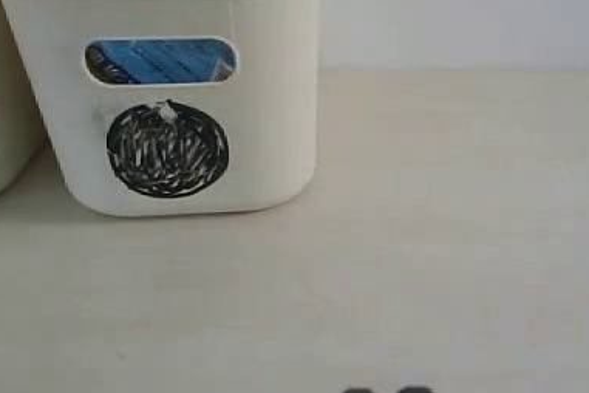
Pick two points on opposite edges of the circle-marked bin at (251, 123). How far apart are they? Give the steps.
Physical size ≈ 15.8 cm
Opposite edges: (23, 57), (317, 57)
Size in pixels = 317 - 23 = 294 px
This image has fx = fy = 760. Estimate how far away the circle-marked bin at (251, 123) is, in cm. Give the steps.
Distance = focal length · physical size / size in pixels = 760 · 15.8 / 294 = 40.8 cm
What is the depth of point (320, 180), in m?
0.515
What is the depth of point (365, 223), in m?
0.473
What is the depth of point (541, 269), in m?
0.437
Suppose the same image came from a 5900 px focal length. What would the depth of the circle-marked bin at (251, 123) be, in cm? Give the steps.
Distance = focal length · physical size / size in pixels = 5900 · 15.8 / 294 = 317.1 cm
